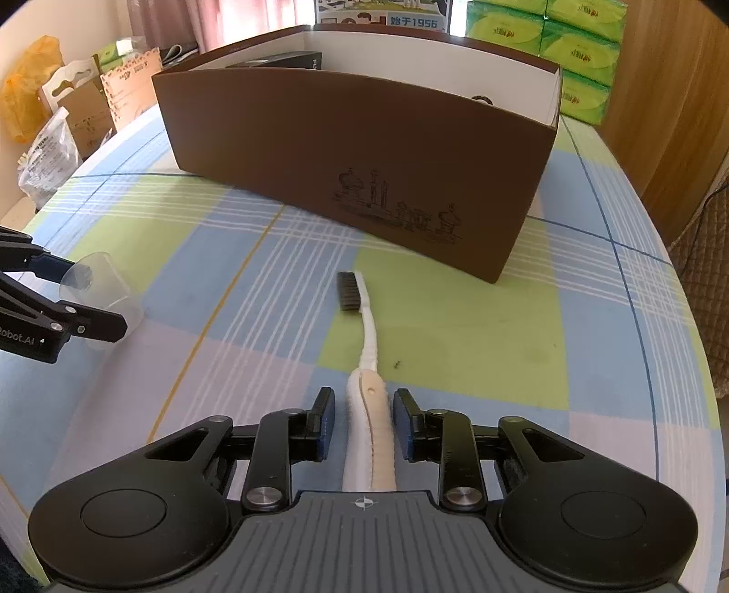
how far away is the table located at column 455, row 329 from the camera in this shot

19.4 centimeters

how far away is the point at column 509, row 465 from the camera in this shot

7.3 centimeters

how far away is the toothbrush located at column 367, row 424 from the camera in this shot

11.5 centimeters

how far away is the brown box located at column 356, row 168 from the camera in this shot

20.1 centimeters

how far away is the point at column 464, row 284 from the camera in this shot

21.4 centimeters

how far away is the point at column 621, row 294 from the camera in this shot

20.9 centimeters

